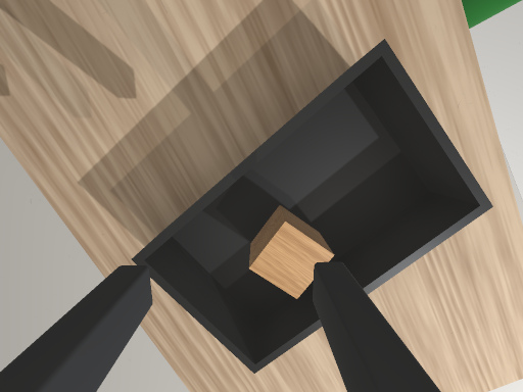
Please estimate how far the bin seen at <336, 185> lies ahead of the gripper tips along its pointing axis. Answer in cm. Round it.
10 cm
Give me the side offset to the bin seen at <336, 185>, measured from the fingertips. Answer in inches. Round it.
3 in right
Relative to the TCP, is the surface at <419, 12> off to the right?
yes
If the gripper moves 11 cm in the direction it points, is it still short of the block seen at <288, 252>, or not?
no
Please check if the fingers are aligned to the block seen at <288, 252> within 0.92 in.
no
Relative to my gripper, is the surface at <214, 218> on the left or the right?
left
